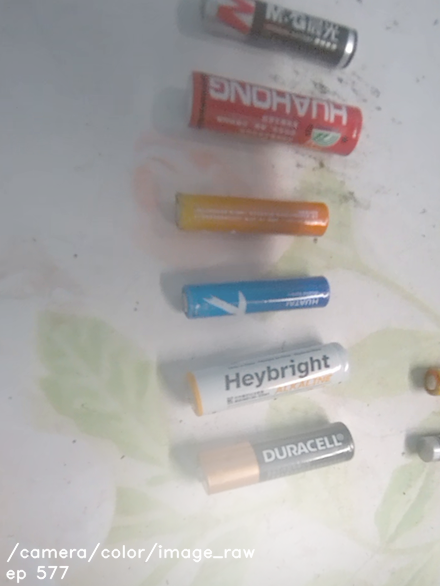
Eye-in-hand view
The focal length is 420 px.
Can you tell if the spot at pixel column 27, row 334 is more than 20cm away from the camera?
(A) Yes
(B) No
(B) No
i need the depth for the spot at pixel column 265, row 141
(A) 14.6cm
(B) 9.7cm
(A) 14.6cm
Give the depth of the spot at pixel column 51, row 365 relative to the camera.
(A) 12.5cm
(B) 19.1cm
(A) 12.5cm
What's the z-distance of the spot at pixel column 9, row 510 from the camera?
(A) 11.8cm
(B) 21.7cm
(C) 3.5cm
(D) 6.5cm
(A) 11.8cm
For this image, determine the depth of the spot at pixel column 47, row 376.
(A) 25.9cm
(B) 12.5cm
(B) 12.5cm
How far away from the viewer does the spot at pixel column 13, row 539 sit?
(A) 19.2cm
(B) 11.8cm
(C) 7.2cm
(B) 11.8cm
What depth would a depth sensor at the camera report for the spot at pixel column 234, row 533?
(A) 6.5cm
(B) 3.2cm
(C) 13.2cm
(C) 13.2cm
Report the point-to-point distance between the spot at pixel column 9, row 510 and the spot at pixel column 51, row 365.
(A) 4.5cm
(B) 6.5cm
(A) 4.5cm
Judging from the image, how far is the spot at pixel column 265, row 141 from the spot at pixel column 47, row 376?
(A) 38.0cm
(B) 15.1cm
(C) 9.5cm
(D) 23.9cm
(C) 9.5cm
